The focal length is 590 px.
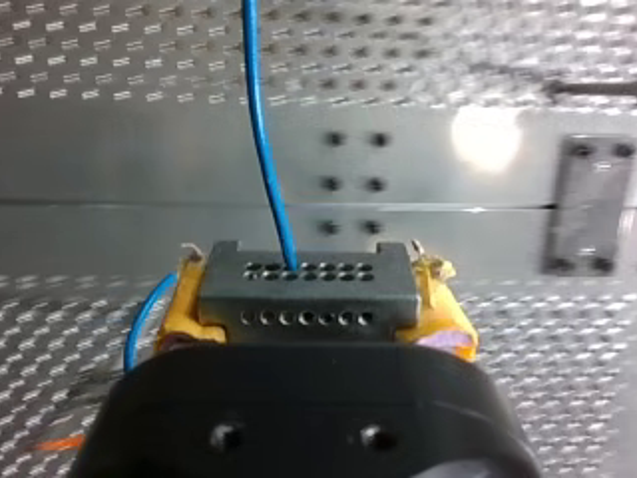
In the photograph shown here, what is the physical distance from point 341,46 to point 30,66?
0.196 m

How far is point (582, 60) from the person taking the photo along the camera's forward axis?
15.90 inches

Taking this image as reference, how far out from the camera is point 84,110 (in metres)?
0.382

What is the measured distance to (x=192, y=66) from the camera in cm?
38.2

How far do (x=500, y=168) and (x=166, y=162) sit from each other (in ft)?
0.751

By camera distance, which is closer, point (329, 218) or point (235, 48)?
point (235, 48)

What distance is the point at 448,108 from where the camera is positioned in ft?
1.326

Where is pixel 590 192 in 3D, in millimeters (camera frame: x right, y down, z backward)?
(190, -33, -424)

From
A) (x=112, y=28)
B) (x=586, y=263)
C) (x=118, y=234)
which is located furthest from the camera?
(x=586, y=263)

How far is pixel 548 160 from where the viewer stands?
42.0 centimetres

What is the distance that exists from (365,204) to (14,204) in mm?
235

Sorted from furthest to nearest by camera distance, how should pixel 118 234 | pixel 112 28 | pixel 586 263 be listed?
pixel 586 263 > pixel 118 234 > pixel 112 28

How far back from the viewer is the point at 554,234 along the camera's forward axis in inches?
16.98

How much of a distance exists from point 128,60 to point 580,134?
12.02 inches

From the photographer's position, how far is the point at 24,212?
39.5cm

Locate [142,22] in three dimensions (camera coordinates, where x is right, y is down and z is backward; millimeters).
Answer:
(-110, -134, -372)

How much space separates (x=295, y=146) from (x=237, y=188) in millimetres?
48

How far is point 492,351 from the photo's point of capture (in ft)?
1.490

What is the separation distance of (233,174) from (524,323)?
242 mm

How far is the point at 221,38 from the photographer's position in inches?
14.92

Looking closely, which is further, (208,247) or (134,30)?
(208,247)

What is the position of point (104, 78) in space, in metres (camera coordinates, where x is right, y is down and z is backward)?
(-0.136, -0.102, -0.379)

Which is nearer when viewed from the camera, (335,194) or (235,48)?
(235,48)
